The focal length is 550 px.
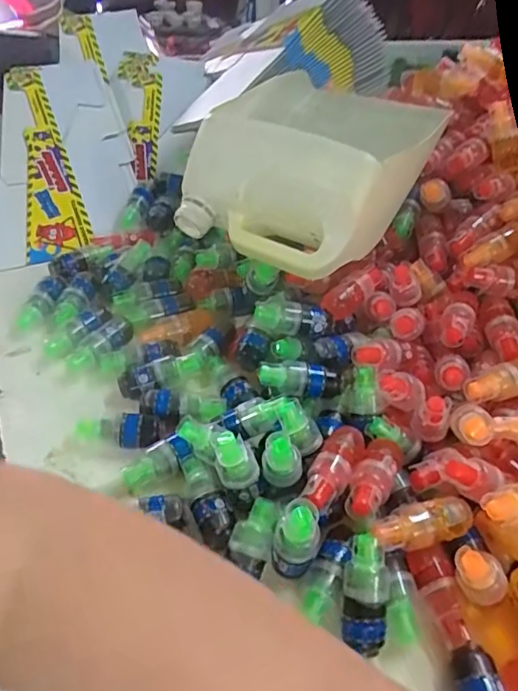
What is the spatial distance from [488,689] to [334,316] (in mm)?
320

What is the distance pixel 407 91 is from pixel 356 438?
1.425ft

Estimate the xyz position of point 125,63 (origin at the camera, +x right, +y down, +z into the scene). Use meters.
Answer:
(-0.198, -0.417, 0.810)

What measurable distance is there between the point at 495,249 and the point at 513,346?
4.33 inches

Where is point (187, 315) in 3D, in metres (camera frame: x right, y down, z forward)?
(-0.077, -0.032, 0.585)

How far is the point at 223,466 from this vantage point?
42.3cm

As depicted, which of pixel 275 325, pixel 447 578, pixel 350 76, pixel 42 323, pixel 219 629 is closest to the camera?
pixel 219 629

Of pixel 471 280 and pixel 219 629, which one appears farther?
pixel 471 280

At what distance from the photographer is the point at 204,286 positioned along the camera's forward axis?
622mm

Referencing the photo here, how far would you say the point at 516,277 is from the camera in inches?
22.05

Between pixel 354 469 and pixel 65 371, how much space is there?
0.978ft

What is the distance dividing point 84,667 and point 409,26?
72.34 inches

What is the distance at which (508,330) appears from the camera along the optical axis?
0.530 metres

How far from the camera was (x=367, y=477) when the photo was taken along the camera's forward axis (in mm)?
418

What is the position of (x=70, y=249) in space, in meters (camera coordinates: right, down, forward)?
(-0.231, -0.118, 0.672)

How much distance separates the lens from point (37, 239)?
2.190ft

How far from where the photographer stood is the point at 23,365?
552 millimetres

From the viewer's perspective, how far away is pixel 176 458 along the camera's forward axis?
462mm

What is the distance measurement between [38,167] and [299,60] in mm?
356

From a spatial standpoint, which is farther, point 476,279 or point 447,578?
point 476,279

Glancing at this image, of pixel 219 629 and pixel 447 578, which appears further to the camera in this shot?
pixel 447 578

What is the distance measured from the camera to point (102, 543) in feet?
0.690

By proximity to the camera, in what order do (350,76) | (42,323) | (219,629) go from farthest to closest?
(350,76)
(42,323)
(219,629)
